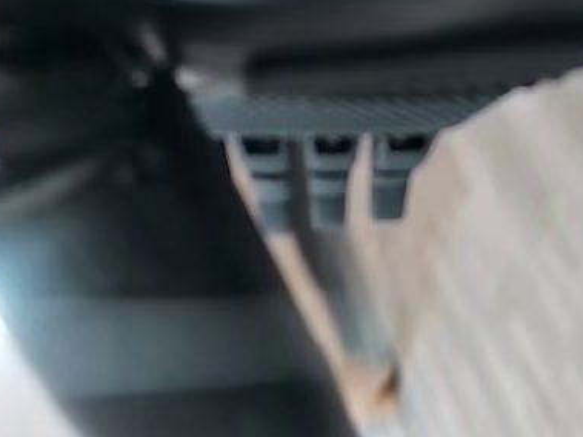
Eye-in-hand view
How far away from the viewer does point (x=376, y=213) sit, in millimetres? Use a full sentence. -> Point (x=376, y=213) lies at roughly 133 millimetres from the camera.
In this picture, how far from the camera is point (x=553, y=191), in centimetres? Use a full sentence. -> The range from the camera to point (x=553, y=191) is 76.3 centimetres.
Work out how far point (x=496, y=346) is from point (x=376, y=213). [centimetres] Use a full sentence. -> Taking depth into account, point (x=496, y=346) and point (x=376, y=213) are 88.4 centimetres apart.
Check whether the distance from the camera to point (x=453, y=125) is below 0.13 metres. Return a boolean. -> true
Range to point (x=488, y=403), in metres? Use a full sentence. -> Relative to the camera, point (x=488, y=403) sits at a depth of 0.911 metres.
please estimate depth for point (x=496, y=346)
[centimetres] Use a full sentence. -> The camera sees point (x=496, y=346) at a depth of 88.6 centimetres.
